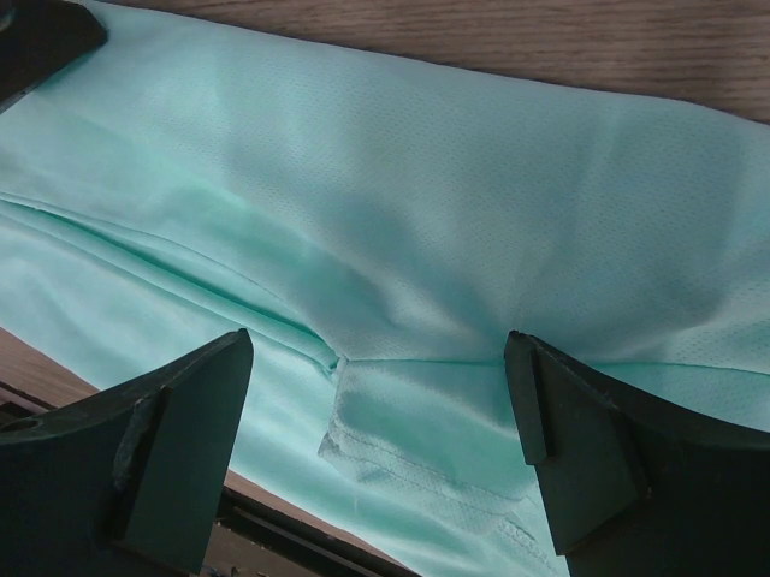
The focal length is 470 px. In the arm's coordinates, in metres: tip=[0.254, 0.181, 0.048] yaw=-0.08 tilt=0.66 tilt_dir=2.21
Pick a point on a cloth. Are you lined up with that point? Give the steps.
Cloth: at (380, 213)
Spot straight below the gripper: (395, 327)
Offset right in the picture ~ -0.009 m
Offset up in the picture ~ 0.037 m
Picture right, in the arm's axes = (cos(yaw), sin(yaw)) = (cos(-0.08), sin(-0.08)) = (0.997, -0.080)
Picture up, in the arm's axes = (-sin(yaw), cos(yaw)) = (0.080, 0.997)
Move = offset right * picture right + offset up * picture up = -0.009 * (0.997, -0.080) + 0.037 * (0.080, 0.997) = (-0.006, 0.038) m
Goal = tip + move = (0.254, 0.181) + (-0.006, 0.038) = (0.248, 0.219) m
Distance to move = sqrt((-0.006)**2 + 0.038**2) = 0.038 m
Lined up (within 0.02 m)? 0.038 >= 0.02, so no
